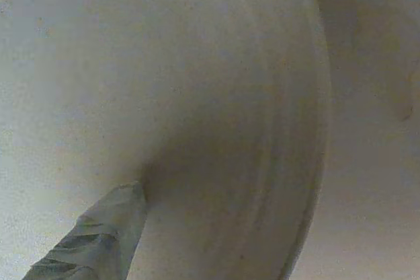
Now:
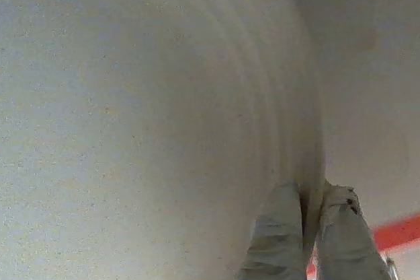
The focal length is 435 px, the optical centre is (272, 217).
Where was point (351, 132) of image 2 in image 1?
[373, 213]
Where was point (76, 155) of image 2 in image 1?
[65, 214]
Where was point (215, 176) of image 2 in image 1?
[221, 250]
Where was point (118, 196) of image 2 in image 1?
hidden
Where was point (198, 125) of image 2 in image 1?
[207, 193]
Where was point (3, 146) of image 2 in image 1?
out of view
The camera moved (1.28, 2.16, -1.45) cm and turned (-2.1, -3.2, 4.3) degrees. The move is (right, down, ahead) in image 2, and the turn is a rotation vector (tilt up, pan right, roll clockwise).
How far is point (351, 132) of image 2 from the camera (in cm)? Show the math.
Same point in image 1: (373, 213)
Lens distortion: small
Corrected for the turn = (373, 213) rotated by (2.1, 3.2, -4.3) degrees = (398, 188)
Shift in y = 188 - 132 = 56 px
Pixels from centre = 188 - 217 = -29 px
Depth = (focal length * move down - pixels from centre * move ahead) / shift = (435 * 2.16 - (-29) * (-1.45)) / 56 = (939.6 - 42.05) / 56 = 897.55 / 56 = 16.0 cm
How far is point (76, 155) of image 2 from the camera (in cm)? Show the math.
Same point in image 1: (65, 214)
Lens distortion: small
Corrected for the turn = (65, 214) rotated by (2.1, 3.2, -4.3) degrees = (94, 213)
Shift in y = 213 - 155 = 58 px
Pixels from centre = 213 - 217 = -4 px
Depth = (focal length * move down - pixels from centre * move ahead) / shift = (435 * 2.16 - (-4) * (-1.45)) / 58 = (939.6 - 5.8) / 58 = 933.8 / 58 = 16.1 cm
